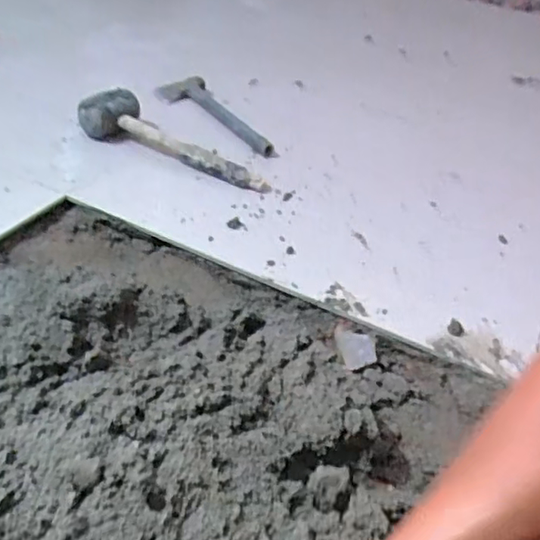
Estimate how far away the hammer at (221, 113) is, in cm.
96.8
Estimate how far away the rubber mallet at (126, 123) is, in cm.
85.4
